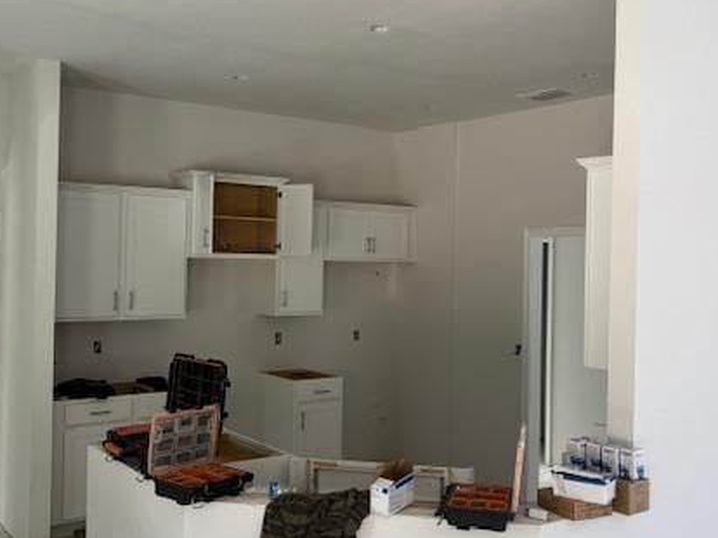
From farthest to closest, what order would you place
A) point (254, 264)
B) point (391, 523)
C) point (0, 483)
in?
point (254, 264) > point (0, 483) > point (391, 523)

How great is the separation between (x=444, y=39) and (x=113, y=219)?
2.56 metres

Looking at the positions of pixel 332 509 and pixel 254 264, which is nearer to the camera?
pixel 332 509

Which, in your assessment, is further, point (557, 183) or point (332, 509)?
point (557, 183)

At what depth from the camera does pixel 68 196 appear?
537cm

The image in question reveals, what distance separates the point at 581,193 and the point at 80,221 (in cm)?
338

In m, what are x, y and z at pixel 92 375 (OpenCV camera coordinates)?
(-1.83, 0.73, 5.81)

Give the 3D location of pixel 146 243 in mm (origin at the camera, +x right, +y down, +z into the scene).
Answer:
(-1444, -171, 5724)

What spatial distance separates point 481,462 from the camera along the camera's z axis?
6629mm

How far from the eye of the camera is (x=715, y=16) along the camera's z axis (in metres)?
3.64

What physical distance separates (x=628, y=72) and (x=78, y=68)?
3.31 metres

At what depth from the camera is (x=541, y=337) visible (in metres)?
6.30

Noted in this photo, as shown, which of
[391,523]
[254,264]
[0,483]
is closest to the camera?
[391,523]

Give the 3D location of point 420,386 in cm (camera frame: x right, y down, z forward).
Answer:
(51, 98, 716)

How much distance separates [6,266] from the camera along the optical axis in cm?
551

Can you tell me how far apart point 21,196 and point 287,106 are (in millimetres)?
2032

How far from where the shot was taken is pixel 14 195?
538 centimetres

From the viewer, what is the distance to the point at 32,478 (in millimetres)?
5052

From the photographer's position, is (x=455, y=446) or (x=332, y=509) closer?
(x=332, y=509)

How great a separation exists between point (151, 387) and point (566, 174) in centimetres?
322

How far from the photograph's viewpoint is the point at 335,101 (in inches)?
237

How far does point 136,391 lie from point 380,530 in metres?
2.95

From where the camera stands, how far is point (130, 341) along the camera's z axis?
6.01 meters
